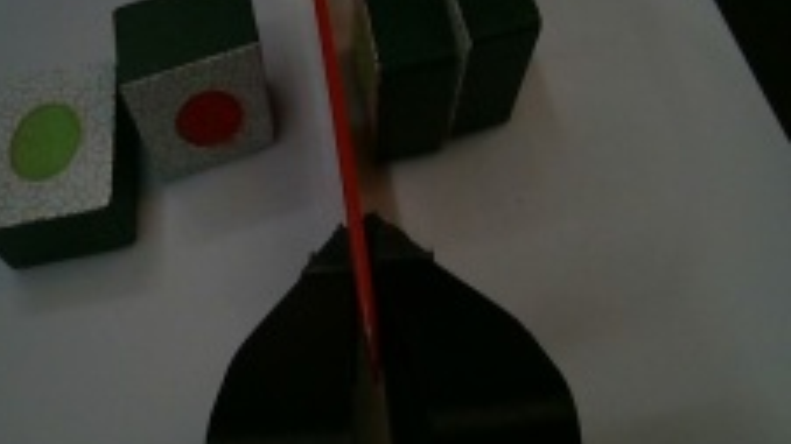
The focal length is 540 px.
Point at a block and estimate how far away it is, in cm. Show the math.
Pixel: (190, 75)
Endpoints: (121, 94), (261, 63)
Span in pixels = √((261 − 121)² + (94 − 63)²) = 143 px
Physical span ≈ 3.4 cm
Depth = focal length × physical span / span in pixels = 540 × 3.4 / 143 = 12.8 cm
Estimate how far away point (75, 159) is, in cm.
13.9
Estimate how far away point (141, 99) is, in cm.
13.1
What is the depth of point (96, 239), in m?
0.14
